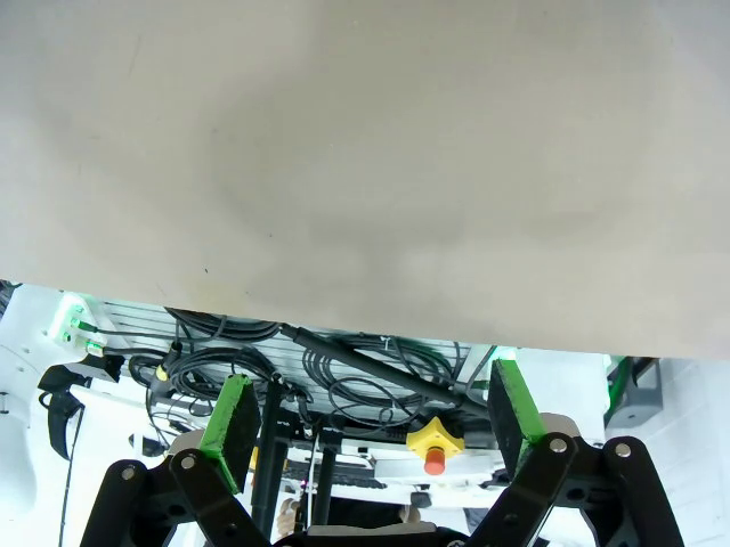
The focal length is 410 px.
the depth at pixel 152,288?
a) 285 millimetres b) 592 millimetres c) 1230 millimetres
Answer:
a)
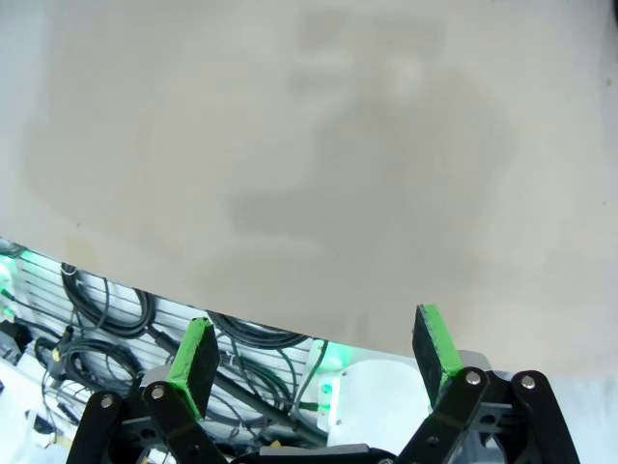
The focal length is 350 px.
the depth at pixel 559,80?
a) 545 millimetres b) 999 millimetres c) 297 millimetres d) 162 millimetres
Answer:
d)
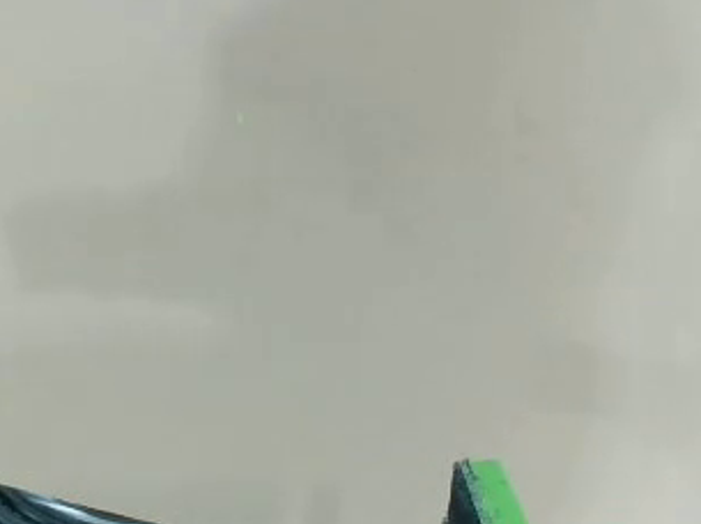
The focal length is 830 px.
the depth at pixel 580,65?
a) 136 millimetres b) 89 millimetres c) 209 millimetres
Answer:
c)
